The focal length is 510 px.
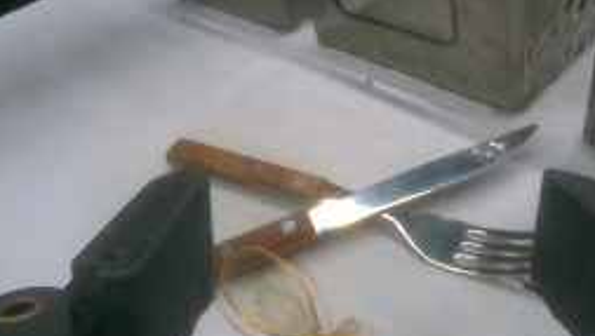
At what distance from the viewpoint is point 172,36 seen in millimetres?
401

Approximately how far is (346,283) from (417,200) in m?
0.05

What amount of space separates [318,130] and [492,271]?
0.400 feet

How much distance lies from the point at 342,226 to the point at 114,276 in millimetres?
156

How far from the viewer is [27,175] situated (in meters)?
0.32

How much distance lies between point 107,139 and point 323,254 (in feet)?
0.57

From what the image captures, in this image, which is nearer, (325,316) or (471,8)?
(325,316)

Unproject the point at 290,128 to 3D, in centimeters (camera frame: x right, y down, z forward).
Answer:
(-0.3, -2.2, 28.4)

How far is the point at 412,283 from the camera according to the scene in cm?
19.6

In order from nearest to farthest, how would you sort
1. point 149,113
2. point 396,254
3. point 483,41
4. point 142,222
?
point 142,222 → point 396,254 → point 483,41 → point 149,113

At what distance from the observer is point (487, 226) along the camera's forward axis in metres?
0.21

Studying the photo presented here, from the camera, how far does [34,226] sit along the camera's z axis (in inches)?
10.95

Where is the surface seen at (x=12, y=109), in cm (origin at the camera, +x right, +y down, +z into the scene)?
(-20.5, -4.2, 37.8)

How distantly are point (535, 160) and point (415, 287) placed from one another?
0.274ft

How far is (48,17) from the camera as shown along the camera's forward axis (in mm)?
494

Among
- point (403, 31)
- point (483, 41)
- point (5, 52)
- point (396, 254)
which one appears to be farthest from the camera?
point (5, 52)

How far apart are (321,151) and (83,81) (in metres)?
0.21

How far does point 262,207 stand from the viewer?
245 mm

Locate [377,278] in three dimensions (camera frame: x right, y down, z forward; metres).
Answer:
(0.032, 0.044, 0.202)

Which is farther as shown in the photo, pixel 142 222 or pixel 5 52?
pixel 5 52

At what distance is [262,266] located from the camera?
21.9cm

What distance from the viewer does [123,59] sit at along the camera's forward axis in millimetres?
393

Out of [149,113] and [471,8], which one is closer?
[471,8]
